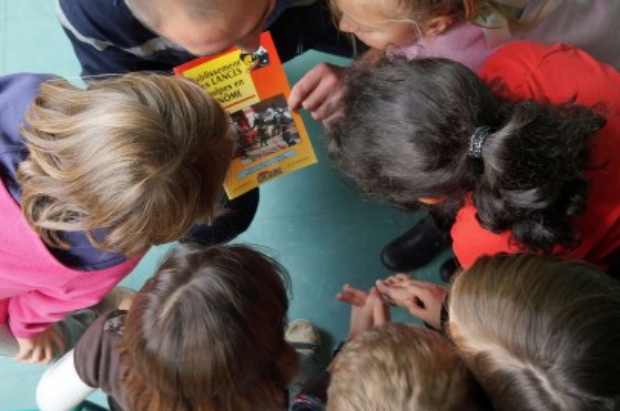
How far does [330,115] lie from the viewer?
1460 mm

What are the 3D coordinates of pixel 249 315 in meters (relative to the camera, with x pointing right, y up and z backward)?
(-0.10, -0.18, -1.13)

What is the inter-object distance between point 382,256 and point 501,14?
2.79ft

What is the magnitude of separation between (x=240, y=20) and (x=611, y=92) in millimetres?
650

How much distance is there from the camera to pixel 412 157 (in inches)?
44.3

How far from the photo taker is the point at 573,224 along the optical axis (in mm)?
1166

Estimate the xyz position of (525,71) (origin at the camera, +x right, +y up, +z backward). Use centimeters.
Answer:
(38, 23, -121)

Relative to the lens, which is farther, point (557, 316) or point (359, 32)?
point (359, 32)

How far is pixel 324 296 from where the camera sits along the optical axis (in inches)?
77.5

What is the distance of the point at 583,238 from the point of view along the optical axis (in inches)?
48.6

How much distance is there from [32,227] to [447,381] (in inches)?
27.8

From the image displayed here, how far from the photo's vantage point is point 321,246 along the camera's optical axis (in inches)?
79.4

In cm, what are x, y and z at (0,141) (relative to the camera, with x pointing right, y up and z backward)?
(-52, 11, -113)

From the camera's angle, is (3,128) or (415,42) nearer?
(3,128)

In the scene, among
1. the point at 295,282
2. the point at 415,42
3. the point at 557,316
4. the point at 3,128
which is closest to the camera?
the point at 557,316

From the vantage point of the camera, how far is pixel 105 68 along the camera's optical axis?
154cm

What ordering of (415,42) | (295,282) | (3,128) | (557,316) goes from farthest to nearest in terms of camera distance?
(295,282) > (415,42) > (3,128) > (557,316)

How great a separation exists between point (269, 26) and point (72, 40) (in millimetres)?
440

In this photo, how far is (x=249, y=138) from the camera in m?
1.61

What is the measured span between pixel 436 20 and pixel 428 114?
0.27 meters

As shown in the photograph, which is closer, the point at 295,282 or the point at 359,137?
the point at 359,137

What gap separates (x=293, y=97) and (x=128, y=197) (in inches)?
23.5

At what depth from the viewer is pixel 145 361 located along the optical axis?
3.60 feet
